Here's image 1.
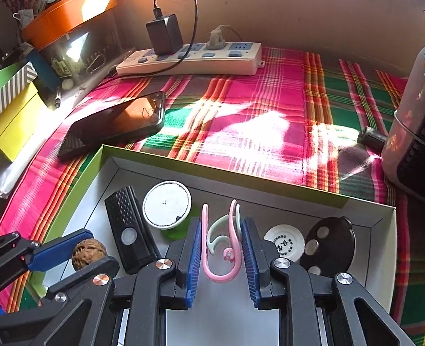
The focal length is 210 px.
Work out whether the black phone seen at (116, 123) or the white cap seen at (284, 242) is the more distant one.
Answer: the black phone
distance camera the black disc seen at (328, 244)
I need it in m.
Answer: 0.105 meters
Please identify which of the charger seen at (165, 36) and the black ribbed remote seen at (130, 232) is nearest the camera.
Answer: the black ribbed remote
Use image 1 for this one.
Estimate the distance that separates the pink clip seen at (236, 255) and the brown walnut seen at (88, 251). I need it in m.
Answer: 0.097 meters
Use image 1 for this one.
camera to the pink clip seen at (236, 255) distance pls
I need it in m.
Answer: 0.109 meters
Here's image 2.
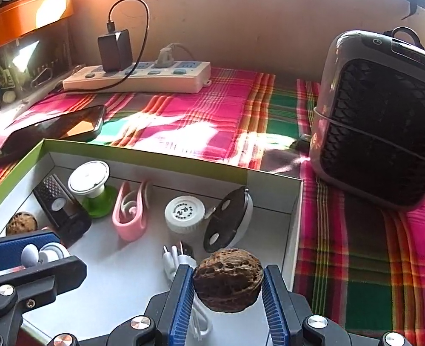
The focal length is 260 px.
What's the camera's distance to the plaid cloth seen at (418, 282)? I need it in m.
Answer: 0.136 meters
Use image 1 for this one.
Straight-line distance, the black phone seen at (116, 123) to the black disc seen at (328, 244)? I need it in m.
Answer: 0.247 meters
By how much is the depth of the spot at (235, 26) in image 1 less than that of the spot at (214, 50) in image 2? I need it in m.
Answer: 0.115 meters
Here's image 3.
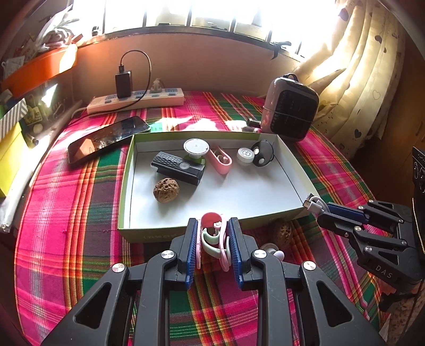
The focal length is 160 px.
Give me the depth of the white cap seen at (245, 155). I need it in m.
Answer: 0.238 meters
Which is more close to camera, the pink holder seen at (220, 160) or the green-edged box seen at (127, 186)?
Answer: the green-edged box
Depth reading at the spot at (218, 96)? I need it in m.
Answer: 0.454 meters
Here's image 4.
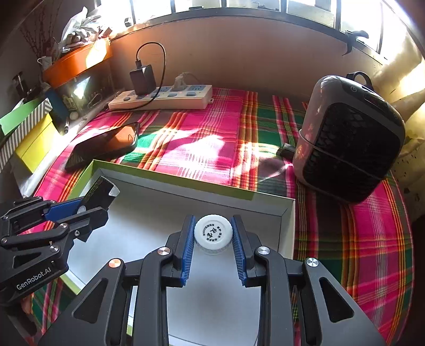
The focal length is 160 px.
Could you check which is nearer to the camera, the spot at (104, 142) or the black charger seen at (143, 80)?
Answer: the spot at (104, 142)
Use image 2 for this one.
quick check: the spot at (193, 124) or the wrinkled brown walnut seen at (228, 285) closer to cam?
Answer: the wrinkled brown walnut seen at (228, 285)
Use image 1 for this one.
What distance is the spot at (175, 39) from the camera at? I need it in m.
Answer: 0.287 meters
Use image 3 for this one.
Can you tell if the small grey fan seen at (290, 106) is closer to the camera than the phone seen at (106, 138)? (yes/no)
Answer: no
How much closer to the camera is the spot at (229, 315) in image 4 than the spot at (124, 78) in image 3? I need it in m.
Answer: 0.187 meters
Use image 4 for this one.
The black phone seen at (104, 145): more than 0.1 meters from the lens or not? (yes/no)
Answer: yes
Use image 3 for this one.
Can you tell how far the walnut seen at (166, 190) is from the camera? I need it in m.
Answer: 0.173 meters
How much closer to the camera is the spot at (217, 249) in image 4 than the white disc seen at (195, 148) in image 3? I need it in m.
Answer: 0.110 meters
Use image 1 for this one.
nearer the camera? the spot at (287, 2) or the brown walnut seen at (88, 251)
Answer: the brown walnut seen at (88, 251)
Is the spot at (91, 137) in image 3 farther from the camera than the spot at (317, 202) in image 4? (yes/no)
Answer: yes
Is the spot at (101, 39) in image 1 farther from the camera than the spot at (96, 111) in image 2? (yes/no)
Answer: yes
